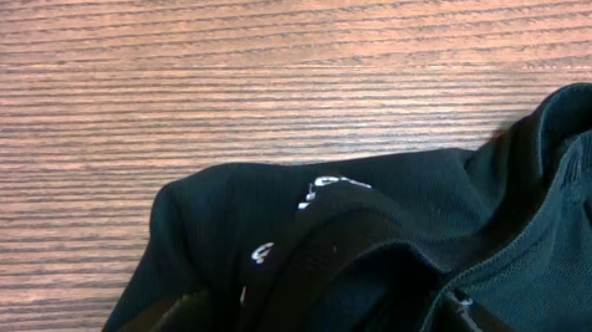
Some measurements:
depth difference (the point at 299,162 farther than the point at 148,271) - 0.023 meters
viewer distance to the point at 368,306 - 0.101 meters
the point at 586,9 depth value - 0.164 meters
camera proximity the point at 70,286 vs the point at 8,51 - The point at 70,286
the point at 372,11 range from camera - 0.165 meters
